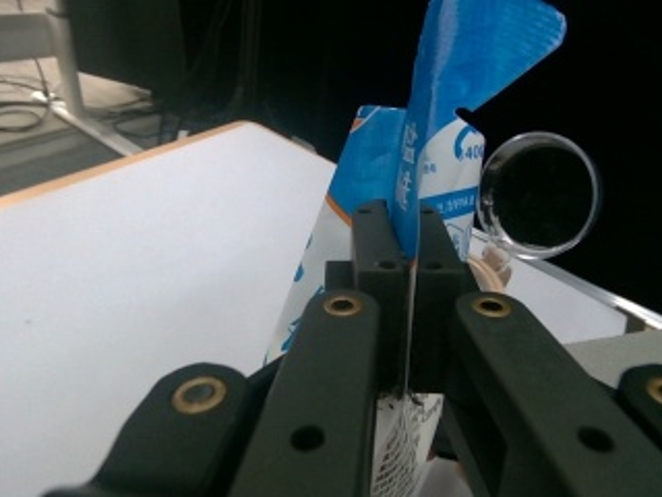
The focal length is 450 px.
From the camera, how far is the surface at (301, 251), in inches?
16.7 inches

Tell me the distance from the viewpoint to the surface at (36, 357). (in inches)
11.8 inches

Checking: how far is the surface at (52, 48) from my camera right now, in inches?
65.4 inches

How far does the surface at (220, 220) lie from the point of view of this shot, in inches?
17.4 inches

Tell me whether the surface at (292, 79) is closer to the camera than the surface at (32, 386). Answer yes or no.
no

